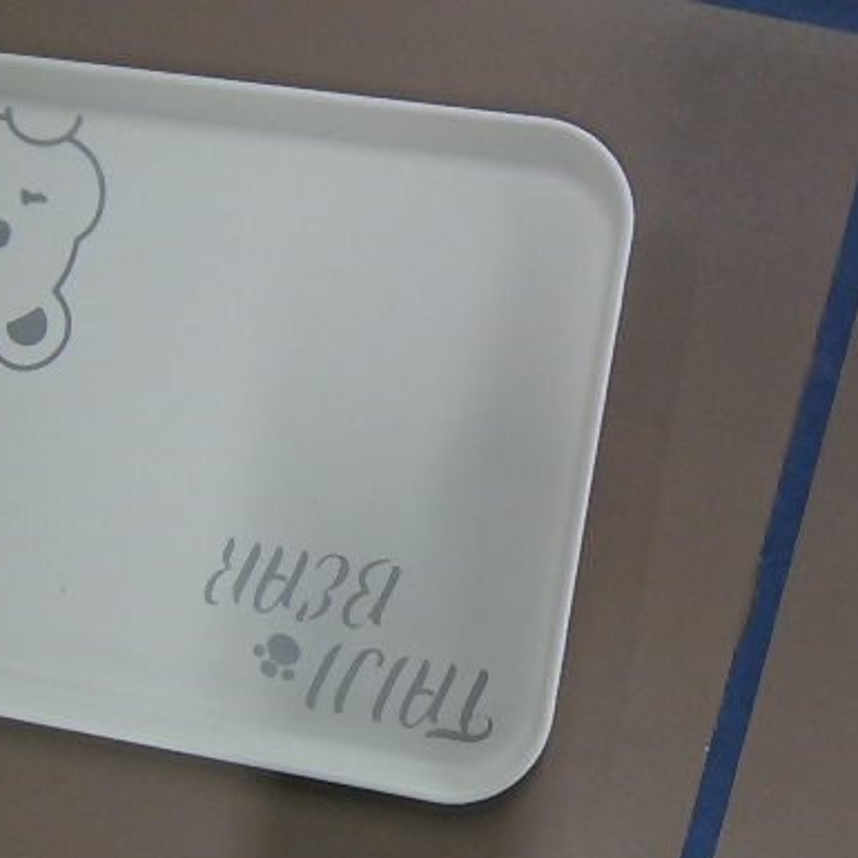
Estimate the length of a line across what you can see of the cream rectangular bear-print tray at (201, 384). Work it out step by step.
Real size ≈ 22.6 cm
Opposite edges: (141, 743), (219, 81)
Size in pixels = √((219 − 141)² + (743 − 81)²) = 667 px
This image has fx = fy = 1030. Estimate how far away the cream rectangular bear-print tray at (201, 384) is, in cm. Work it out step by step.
Depth = focal length × real size ÷ size in pixels = 1030 × 22.6 ÷ 667 = 34.9 cm
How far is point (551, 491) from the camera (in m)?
0.340
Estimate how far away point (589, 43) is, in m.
0.341
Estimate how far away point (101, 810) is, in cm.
35.6
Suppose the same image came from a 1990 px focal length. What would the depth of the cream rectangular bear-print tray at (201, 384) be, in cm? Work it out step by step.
Depth = focal length × real size ÷ size in pixels = 1990 × 22.6 ÷ 667 = 67.4 cm
